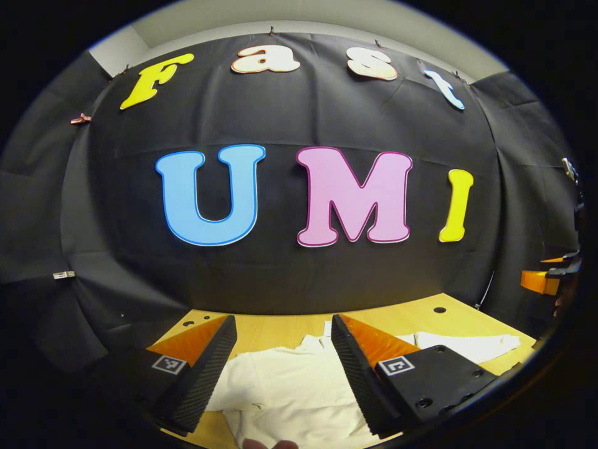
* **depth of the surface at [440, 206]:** 23.5 inches.
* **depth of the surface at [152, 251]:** 21.7 inches.
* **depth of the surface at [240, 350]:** 18.2 inches.
